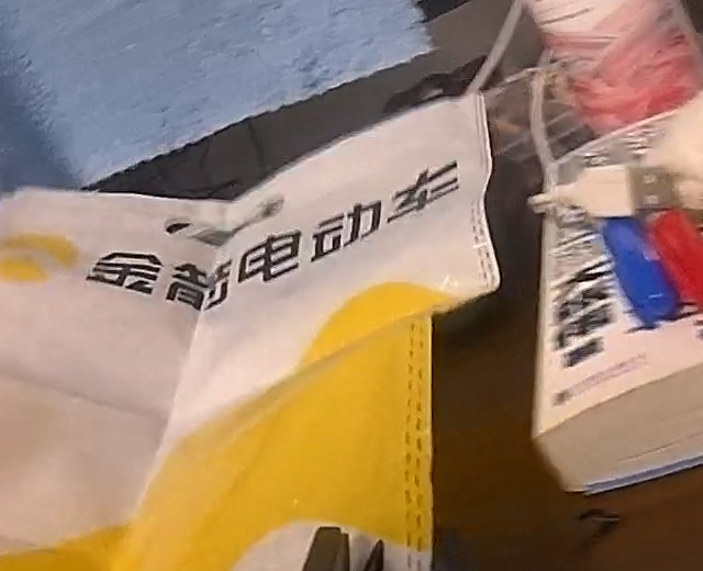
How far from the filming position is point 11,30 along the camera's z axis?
1.646ft

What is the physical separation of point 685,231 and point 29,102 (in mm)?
459

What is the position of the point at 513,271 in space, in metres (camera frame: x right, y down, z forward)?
(0.062, -0.006, 0.309)

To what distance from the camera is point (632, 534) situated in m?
0.177

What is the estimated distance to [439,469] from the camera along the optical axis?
0.242m

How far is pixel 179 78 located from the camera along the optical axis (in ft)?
1.671

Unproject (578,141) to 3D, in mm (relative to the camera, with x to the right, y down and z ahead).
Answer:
(113, -74, 397)

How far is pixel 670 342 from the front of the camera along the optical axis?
0.603 ft

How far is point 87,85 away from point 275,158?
174 mm

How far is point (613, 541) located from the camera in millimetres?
177

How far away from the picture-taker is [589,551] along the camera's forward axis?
179 mm

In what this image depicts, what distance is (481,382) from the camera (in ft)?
0.897

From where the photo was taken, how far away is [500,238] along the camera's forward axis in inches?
12.42

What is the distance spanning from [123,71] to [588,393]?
417 mm

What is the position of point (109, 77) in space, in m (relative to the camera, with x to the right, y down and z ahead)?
(-0.160, -0.139, 0.512)
